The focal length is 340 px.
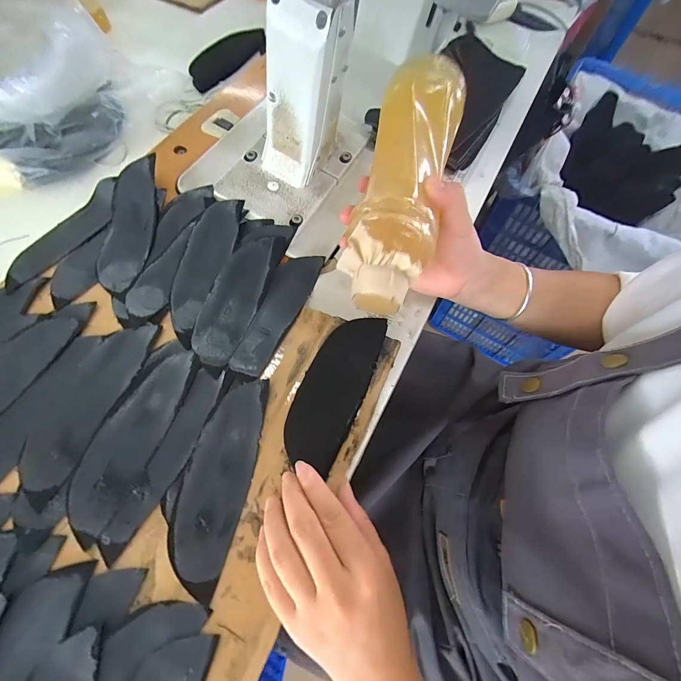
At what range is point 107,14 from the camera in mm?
532

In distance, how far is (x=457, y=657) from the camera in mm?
340

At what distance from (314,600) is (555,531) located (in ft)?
0.508

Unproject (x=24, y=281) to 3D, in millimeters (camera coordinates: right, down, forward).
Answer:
(-293, -54, 312)

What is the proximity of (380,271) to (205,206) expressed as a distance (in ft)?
0.700

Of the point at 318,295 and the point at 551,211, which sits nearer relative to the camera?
the point at 318,295

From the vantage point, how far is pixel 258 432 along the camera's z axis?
268 mm

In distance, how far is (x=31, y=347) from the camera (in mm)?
284

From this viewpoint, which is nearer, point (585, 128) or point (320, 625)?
point (320, 625)

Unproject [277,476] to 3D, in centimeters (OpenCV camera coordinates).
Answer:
(-4.8, 10.3, 25.6)

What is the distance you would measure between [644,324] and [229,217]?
37.1cm

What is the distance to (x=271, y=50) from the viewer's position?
0.271 metres

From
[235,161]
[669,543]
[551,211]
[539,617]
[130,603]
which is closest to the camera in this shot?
[669,543]

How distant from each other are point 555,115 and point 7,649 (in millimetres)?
902

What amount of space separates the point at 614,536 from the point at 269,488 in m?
0.215

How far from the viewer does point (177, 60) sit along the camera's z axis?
476mm

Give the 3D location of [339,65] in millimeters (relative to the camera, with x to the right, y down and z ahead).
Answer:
(-1, -229, 281)

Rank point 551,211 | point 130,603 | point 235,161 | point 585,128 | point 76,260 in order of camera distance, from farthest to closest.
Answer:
point 585,128, point 551,211, point 235,161, point 76,260, point 130,603

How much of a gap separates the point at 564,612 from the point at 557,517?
1.93 inches

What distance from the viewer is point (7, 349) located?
0.281m

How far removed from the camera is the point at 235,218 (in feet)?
1.106

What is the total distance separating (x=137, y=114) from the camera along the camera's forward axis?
41.0cm

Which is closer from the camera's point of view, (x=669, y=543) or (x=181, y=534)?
(x=669, y=543)
